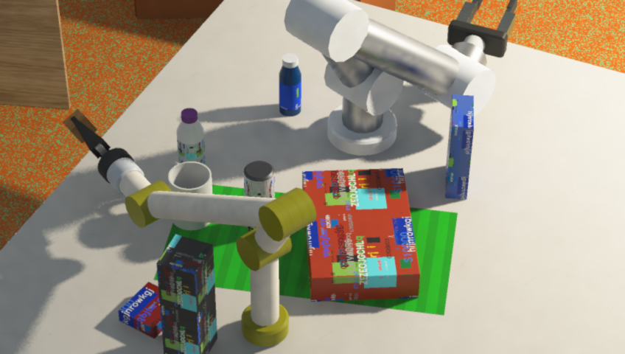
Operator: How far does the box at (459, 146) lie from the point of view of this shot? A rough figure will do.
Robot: About 9 feet
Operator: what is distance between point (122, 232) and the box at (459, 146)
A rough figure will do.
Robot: About 2 feet
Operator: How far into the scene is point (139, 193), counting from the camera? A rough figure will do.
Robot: About 8 feet
